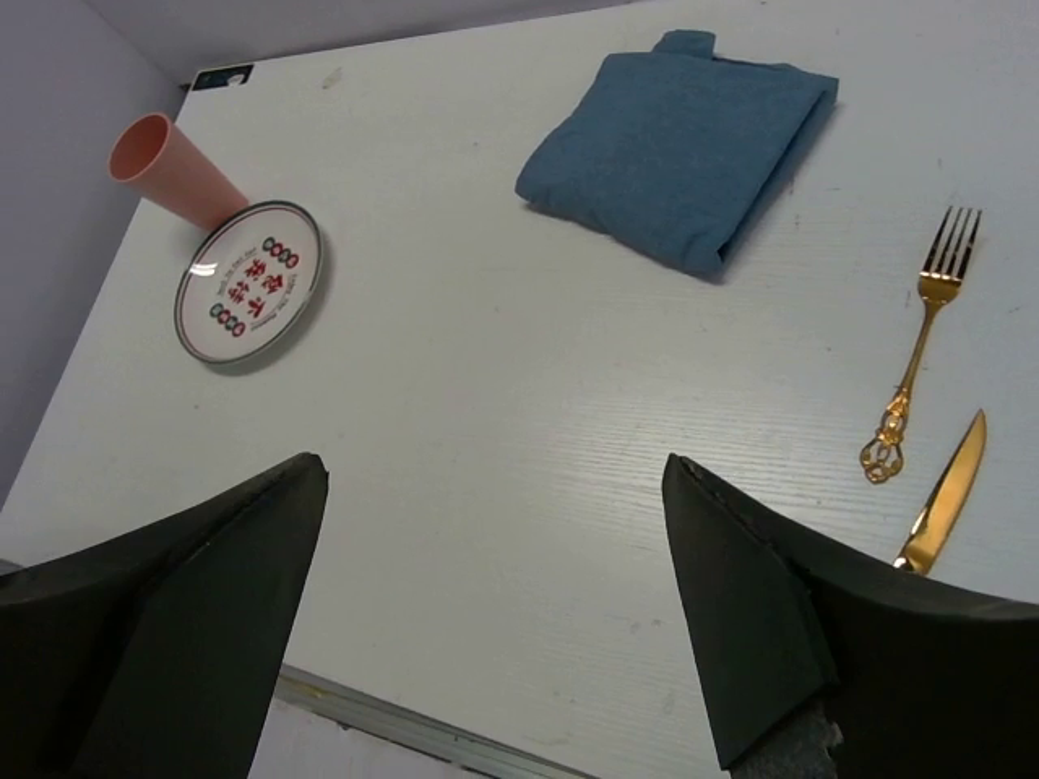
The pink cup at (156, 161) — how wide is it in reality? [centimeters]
I'd say 7.4 centimeters.
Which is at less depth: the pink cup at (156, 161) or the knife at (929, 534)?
The knife is closest.
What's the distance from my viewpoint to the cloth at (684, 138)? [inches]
Estimated at 21.5 inches.
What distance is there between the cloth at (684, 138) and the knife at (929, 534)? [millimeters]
That's roughly 363 millimeters.
